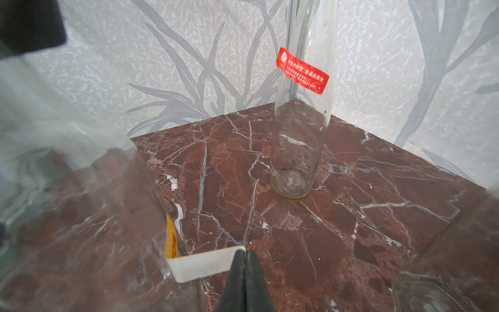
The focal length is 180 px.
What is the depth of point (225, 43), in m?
0.517
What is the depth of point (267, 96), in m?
0.672
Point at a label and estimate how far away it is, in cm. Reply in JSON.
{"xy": [302, 73], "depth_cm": 19.1}
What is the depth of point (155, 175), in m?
0.349
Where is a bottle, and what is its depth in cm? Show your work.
Position in the image: (304, 102)
Endpoints: (277, 96), (332, 100)
Span in the image = √((332 − 277)² + (100 − 96)²) = 55 px
Actual span ≈ 6.5 cm
Distance = focal length × actual span ÷ span in the image = 180 × 6.5 ÷ 55 = 21.3 cm
